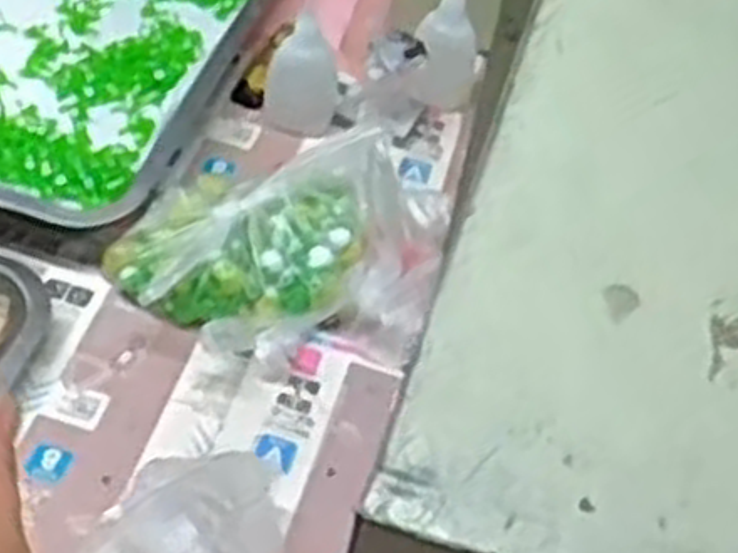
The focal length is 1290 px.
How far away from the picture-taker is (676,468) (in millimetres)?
315

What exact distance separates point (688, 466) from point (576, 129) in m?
0.126

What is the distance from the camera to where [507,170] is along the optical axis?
38.3 cm

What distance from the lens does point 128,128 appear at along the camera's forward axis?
79.2 cm

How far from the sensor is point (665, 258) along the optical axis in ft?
1.196

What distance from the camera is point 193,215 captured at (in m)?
0.717

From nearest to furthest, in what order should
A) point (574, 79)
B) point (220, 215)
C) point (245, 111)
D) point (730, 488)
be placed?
point (730, 488) → point (574, 79) → point (220, 215) → point (245, 111)

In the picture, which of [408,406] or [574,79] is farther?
[574,79]

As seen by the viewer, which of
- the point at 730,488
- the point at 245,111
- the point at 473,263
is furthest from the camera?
the point at 245,111

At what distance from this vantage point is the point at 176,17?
871 mm

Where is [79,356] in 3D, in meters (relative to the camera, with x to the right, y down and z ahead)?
(-0.154, 0.042, 0.679)

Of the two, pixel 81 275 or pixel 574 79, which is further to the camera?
pixel 81 275

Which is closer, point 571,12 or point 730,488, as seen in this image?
point 730,488

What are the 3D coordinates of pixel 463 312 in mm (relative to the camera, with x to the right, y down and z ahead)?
(25, 9, 340)

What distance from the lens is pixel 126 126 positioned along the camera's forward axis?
793mm

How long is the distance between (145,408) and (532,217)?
0.341 meters

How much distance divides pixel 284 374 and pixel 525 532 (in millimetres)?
394

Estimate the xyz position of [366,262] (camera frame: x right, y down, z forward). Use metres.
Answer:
(-0.002, -0.008, 0.704)

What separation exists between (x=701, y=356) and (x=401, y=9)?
0.569 m

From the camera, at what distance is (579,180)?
387 millimetres

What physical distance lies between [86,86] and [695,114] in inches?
19.36

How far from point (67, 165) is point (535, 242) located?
1.500 ft

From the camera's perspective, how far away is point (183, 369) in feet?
2.223
